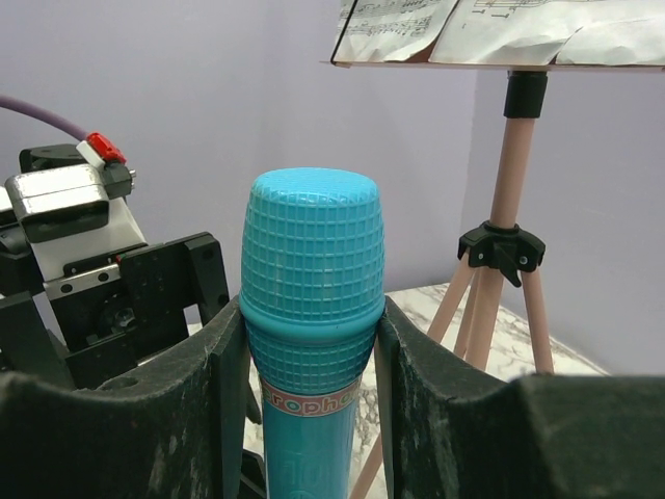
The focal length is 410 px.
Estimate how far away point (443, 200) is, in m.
0.910
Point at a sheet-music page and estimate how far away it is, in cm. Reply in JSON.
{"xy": [485, 31], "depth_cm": 22.1}
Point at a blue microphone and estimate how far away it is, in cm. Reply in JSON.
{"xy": [313, 298], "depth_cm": 10.5}
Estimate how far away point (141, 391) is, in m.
0.067
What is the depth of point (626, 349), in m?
0.622
